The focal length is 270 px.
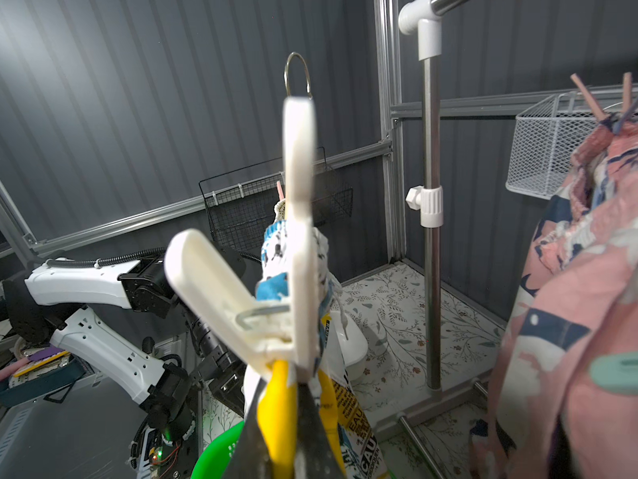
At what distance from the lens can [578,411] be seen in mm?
124

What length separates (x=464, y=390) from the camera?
0.538 metres

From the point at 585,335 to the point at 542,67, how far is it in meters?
0.545

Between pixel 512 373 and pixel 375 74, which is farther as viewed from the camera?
pixel 375 74

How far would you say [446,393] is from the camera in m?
0.534

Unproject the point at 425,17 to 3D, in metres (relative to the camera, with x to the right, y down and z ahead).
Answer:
(0.109, -0.217, 0.295)

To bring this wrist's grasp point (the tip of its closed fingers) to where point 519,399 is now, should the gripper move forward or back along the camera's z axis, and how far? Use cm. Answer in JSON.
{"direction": "forward", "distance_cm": 7.1}

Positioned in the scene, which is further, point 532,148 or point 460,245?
point 460,245

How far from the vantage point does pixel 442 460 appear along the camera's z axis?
473mm

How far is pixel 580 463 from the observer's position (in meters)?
0.118

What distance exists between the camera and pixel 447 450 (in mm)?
484

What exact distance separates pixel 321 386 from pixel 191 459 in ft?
1.990

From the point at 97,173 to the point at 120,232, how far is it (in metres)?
0.145

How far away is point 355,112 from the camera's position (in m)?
0.806

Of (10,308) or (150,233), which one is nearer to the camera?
(10,308)

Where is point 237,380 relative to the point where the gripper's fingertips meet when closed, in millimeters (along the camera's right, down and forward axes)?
(-93, 114, 231)

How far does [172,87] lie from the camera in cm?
59.6

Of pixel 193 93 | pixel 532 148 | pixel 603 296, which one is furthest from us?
pixel 193 93

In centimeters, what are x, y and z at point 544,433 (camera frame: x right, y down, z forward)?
(10.3, 8.4, 14.0)

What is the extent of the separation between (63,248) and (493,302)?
1.089 m

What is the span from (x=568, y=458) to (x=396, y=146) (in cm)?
83.4

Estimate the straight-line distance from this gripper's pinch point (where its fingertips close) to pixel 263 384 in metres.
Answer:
0.016

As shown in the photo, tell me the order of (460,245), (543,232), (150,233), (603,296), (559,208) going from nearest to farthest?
(603,296) → (559,208) → (543,232) → (150,233) → (460,245)

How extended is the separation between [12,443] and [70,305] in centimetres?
50.6

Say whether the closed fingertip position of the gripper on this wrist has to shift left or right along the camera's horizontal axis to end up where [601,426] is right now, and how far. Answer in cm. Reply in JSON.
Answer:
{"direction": "right", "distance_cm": 11.7}

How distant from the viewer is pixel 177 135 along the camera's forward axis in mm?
633

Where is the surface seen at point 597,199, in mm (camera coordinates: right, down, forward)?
(252, -34, 280)
